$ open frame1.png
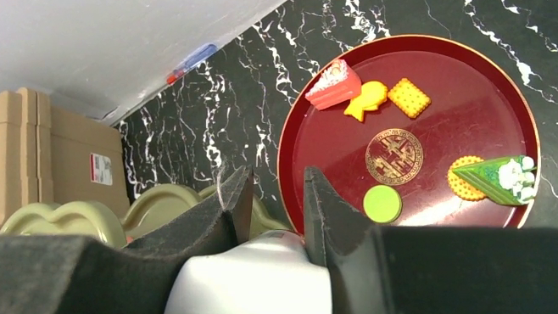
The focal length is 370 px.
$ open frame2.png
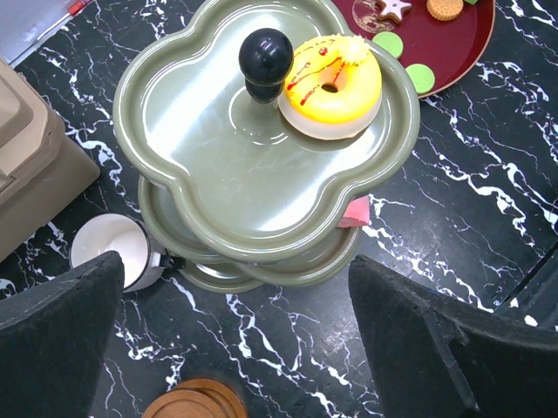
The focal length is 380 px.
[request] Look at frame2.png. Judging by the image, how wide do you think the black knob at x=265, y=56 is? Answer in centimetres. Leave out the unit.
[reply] 2.7
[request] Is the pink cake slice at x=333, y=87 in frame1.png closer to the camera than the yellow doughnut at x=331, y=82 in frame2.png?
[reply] No.
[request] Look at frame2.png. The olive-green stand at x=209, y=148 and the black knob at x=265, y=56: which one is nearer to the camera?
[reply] black knob
